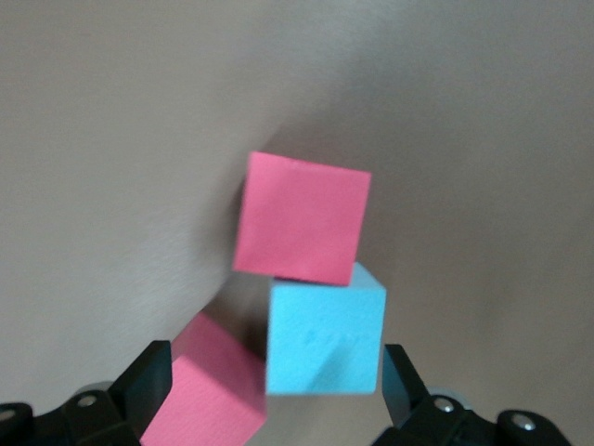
the light blue block span across (m)	0.06
depth reading for the light blue block (m)	0.18
